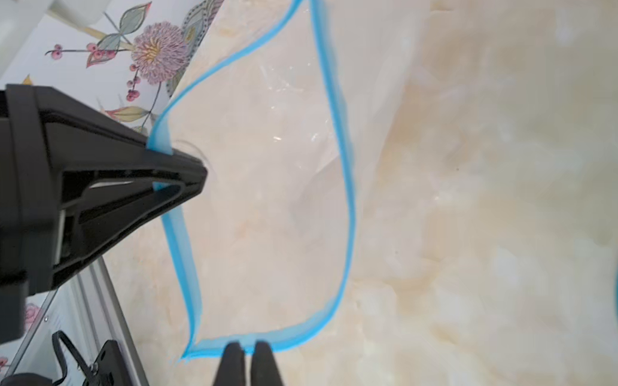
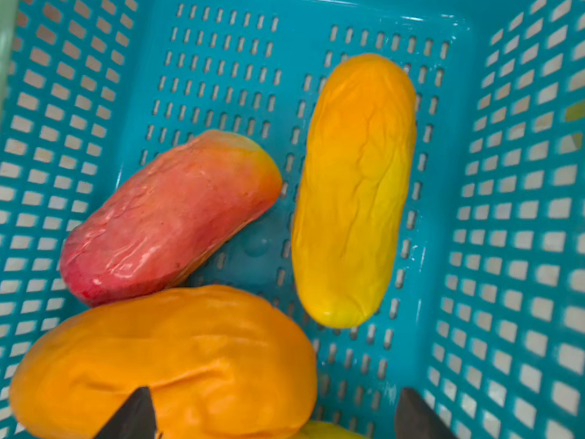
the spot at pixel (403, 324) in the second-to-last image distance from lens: 0.273 m
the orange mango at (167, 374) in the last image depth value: 0.138 m
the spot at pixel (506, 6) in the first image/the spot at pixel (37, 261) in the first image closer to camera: the spot at pixel (37, 261) in the first image
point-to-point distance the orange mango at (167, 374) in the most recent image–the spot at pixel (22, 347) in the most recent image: 0.109 m
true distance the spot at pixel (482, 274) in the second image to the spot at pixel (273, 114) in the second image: 0.131 m
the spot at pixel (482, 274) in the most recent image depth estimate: 0.162 m
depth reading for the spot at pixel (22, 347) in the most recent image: 0.189 m
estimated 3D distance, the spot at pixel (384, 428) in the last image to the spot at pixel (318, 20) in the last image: 0.209 m
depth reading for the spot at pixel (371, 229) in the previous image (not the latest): 0.302 m
